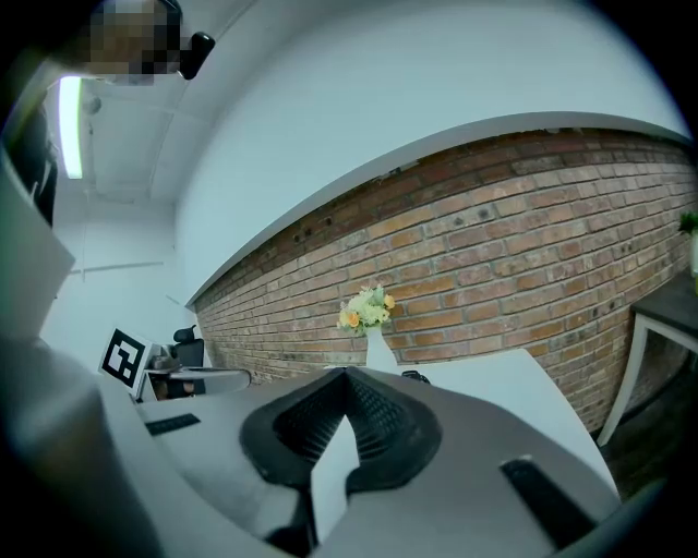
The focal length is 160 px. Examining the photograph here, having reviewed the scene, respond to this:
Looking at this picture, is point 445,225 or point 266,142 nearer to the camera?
point 445,225

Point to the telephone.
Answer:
(414,378)

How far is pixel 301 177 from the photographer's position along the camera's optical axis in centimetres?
52.0

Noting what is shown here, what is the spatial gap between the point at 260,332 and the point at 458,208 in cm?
119.4

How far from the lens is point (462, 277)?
1.472 ft

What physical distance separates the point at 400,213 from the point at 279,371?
1.080 metres

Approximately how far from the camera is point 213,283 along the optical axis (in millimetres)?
1275

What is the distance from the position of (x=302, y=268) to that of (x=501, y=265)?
0.748m

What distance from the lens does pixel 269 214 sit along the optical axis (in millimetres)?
611

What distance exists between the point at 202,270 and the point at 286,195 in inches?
43.52

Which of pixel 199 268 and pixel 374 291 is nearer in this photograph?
pixel 374 291

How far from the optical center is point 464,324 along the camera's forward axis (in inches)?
17.93

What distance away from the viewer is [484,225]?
0.401 metres

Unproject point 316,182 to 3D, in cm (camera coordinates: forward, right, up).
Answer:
(49.3, -10.9, 32.7)

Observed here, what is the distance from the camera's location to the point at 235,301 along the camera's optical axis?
1085 millimetres

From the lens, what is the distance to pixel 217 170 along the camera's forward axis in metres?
0.862

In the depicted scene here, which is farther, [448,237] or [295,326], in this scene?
[295,326]

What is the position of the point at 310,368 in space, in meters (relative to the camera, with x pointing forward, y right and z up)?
(0.786, -0.204, -0.455)
